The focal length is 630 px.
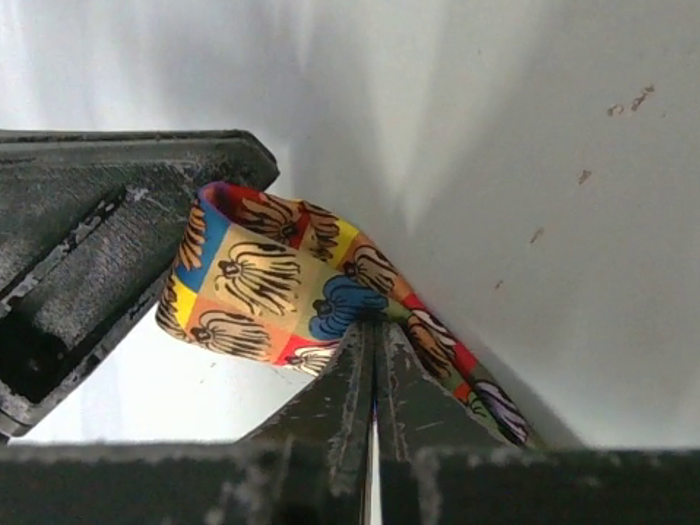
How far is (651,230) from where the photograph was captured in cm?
10.1

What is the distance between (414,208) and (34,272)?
8.7 centimetres

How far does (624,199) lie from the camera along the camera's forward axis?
4.04 inches

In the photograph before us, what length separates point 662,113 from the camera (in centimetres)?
9.5

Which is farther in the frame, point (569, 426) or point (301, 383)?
point (301, 383)

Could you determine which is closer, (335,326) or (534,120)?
(534,120)

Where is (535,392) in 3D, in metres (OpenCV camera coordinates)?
(0.038, 0.026, 0.126)

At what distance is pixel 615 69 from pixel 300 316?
79mm

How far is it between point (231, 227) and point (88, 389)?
0.254m

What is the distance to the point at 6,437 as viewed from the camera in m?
0.148

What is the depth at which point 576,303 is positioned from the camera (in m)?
0.115

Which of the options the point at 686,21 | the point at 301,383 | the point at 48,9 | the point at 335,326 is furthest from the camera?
the point at 48,9

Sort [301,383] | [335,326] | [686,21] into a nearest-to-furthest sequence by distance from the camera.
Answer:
[686,21]
[335,326]
[301,383]

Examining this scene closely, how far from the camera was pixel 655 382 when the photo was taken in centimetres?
10.7

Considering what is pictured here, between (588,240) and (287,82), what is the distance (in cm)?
8.7

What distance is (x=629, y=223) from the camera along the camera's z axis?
0.338ft

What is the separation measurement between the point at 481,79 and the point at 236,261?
0.205 ft

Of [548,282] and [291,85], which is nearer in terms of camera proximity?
[548,282]

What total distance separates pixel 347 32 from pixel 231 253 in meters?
0.055

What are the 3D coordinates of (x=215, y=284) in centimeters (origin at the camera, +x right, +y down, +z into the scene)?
(-2.9, 0.5, 13.8)

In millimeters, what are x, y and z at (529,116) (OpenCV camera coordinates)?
(32, -26, 112)

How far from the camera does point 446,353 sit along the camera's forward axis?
0.448ft

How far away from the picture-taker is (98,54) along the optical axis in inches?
9.24
